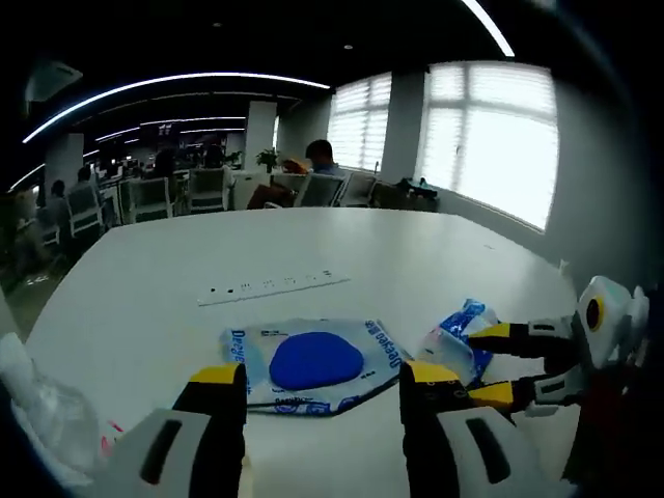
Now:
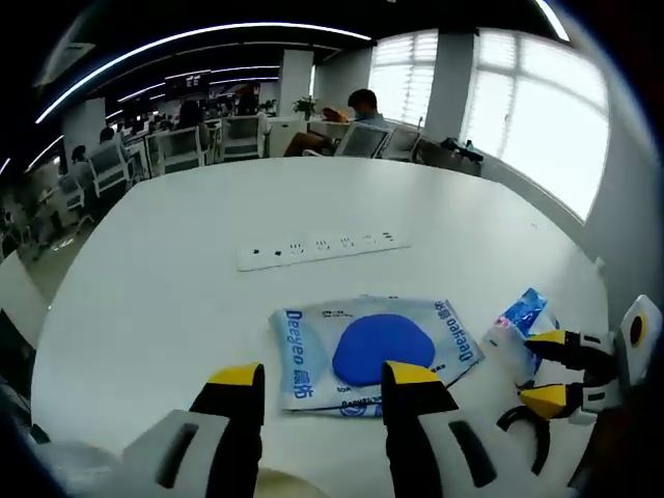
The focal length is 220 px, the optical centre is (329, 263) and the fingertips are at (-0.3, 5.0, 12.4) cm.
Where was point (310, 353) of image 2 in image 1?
[251, 362]
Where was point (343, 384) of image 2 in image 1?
[278, 387]
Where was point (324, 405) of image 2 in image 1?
[259, 402]
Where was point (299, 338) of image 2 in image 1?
[242, 351]
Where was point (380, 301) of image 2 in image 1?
[311, 322]
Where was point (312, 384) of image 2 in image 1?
[251, 385]
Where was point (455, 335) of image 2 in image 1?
[384, 346]
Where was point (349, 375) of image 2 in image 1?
[283, 380]
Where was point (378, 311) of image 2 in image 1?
[309, 330]
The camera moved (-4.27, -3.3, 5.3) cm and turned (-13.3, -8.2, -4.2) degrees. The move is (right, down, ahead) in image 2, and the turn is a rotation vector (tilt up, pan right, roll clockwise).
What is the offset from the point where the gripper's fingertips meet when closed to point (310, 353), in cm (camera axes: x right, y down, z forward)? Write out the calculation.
Match in image 1: (251, 362)
Lens distortion: too large to triangulate
Depth by eye ≈ 19.2 cm
Right of the camera ≈ -1.7 cm
Down from the camera ≈ 8.3 cm
From the fingertips = (right, down, depth) - fingertips = (-1.7, 8.3, 19.2) - (-0.3, 5.0, 12.4) = (-1.4, 3.3, 6.8) cm
Between the fingers? no
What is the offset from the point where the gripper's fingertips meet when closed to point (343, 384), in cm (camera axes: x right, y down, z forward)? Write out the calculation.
Match in image 1: (278, 387)
Lens distortion: large, but it has little effect on this depth
With the camera's turn undone = (278, 387) rotated by (13.3, 8.2, 4.2) degrees = (307, 322)
Shift in y = 322 - 384 = -62 px
Pixels from centre = 322 - 263 = 59 px
Depth = (focal length × move down - pixels from centre × move ahead) / shift = (220 × (-3.3) - 59 × 5.3) / (-62) = (-726 - 312.7) / (-62) = -1038.7 / (-62) = 16.8 cm
Right of the camera ≈ 1.3 cm
Down from the camera ≈ 10.3 cm
From the fingertips = (right, down, depth) - fingertips = (1.3, 10.3, 16.8) - (-0.3, 5.0, 12.4) = (1.6, 5.3, 4.4) cm
Between the fingers? no
